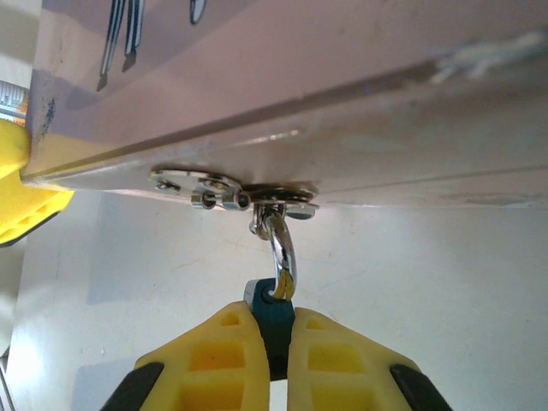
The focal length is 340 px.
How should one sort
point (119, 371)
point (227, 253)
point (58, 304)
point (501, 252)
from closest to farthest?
point (501, 252) < point (227, 253) < point (119, 371) < point (58, 304)

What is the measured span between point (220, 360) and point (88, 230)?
12.14 inches

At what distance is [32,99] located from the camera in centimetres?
13.2

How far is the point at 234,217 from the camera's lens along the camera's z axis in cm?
17.0

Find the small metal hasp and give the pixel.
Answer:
(257,199)

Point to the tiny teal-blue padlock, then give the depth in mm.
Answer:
[272, 315], 79 mm

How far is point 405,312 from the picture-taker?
0.10 metres

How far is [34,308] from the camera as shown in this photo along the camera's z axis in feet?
1.45

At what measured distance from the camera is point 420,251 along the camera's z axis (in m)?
0.10

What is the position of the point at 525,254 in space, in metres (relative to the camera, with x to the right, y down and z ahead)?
(0.065, 0.013, 0.085)

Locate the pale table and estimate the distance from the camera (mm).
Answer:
[411, 282], 105 mm

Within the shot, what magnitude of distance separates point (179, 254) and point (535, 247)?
17.1 cm

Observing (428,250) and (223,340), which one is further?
(428,250)

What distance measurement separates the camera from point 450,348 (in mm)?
95

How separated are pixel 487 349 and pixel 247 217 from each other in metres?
0.11

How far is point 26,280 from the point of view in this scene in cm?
49.6

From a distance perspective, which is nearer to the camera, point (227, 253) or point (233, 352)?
point (233, 352)

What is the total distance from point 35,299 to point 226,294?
0.41 m

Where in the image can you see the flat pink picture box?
(282, 77)

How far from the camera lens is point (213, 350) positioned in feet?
0.21

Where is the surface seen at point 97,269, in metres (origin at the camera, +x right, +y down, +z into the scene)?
(-0.155, 0.058, 0.296)
